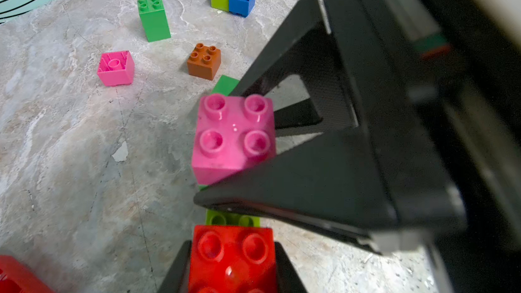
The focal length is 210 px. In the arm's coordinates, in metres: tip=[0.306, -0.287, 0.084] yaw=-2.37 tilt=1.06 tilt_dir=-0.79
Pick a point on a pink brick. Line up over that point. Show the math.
Pink brick: at (233, 137)
Spot straight below the gripper: (229, 248)
Offset right in the image ≈ 0.002 m
Offset up in the image ≈ 0.031 m
Image right, in the arm's axes = (cos(yaw), sin(yaw)) = (cos(-2.37), sin(-2.37)) = (-0.717, -0.697)
Image up, in the arm's axes = (-sin(yaw), cos(yaw)) = (0.697, -0.717)
Move = offset right * image right + offset up * image up = 0.002 * (-0.717, -0.697) + 0.031 * (0.697, -0.717) = (0.020, -0.024) m
Target = tip + move = (0.306, -0.287) + (0.020, -0.024) = (0.326, -0.311) m
Distance to move = sqrt(0.020^2 + (-0.024)^2) = 0.031 m
Lined up to begin with (within 0.02 m)? 0.031 >= 0.02, so no
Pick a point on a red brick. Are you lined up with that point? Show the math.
Red brick: at (231, 272)
Spot straight below the gripper: (229, 248)
Offset right in the image ≈ 0.001 m
Offset up in the image ≈ -0.009 m
Image right, in the arm's axes = (cos(yaw), sin(yaw)) = (cos(-2.37), sin(-2.37)) = (-0.717, -0.697)
Image up, in the arm's axes = (-sin(yaw), cos(yaw)) = (0.697, -0.717)
Move = offset right * image right + offset up * image up = 0.001 * (-0.717, -0.697) + (-0.009) * (0.697, -0.717) = (-0.007, 0.006) m
Target = tip + move = (0.306, -0.287) + (-0.007, 0.006) = (0.299, -0.281) m
Distance to move = sqrt((-0.007)^2 + 0.006^2) = 0.009 m
Lined up (within 0.02 m)? 0.009 < 0.02, so yes
